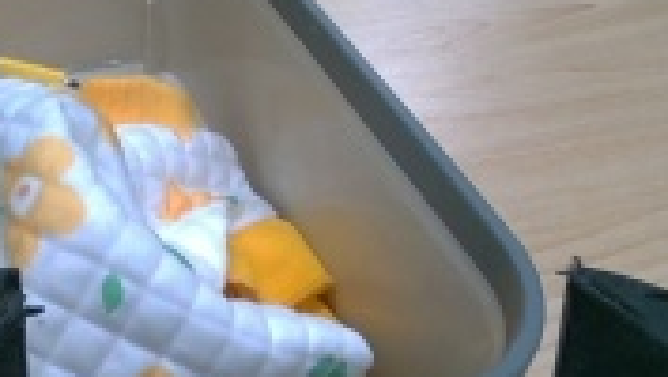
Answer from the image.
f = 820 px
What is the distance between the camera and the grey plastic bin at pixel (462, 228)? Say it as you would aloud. twenty centimetres
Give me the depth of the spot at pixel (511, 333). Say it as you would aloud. seventeen centimetres
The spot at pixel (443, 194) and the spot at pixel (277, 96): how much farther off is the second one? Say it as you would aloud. seven centimetres
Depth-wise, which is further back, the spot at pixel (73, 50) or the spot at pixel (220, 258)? the spot at pixel (73, 50)
